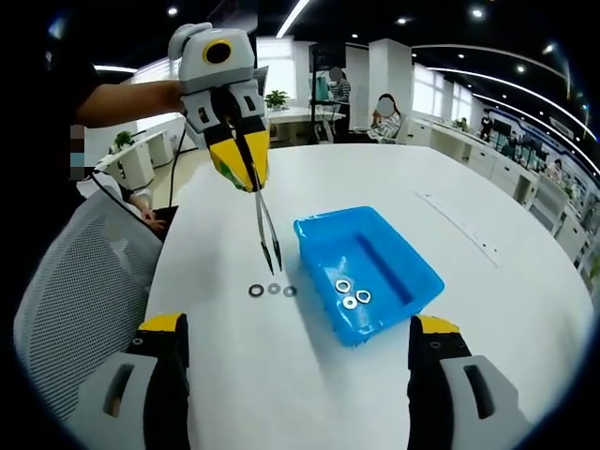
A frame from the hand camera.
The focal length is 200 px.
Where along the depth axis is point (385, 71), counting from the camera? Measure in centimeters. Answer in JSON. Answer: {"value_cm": 272.2}
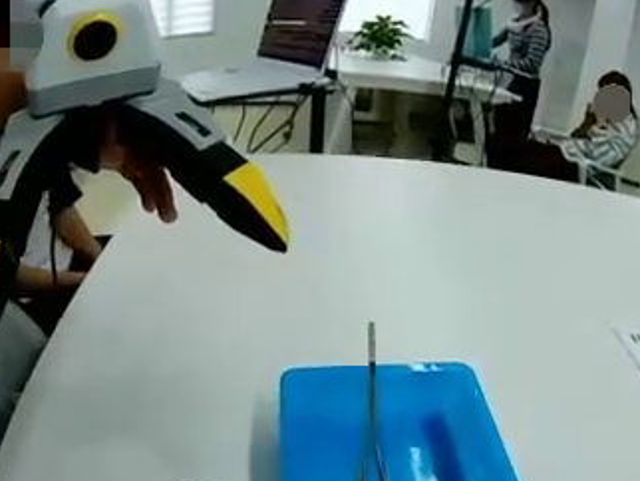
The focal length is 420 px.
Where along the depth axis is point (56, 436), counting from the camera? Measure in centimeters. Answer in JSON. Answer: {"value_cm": 24.2}
